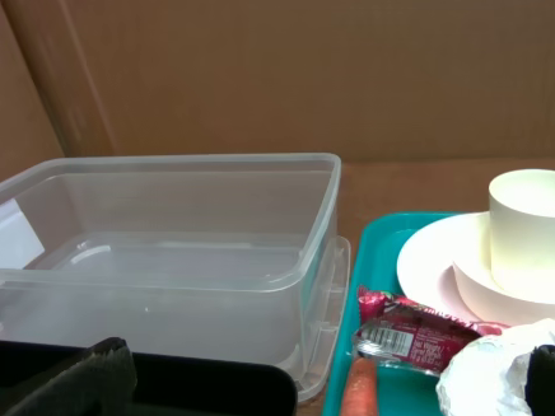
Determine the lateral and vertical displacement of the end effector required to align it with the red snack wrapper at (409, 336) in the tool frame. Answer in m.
right by 0.048 meters / down by 0.108 meters
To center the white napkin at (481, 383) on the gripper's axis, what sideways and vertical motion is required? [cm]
right by 7.3 centimeters / down by 8.8 centimeters
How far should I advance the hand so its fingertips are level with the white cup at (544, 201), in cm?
21.8 centimeters
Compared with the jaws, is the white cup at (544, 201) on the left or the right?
right
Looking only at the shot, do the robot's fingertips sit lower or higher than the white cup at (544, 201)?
lower
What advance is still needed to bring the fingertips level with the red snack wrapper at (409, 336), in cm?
12.6 centimeters
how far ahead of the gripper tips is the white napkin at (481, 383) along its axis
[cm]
7.1 centimeters
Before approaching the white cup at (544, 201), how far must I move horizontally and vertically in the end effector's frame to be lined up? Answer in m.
right by 0.163 meters / down by 0.058 meters
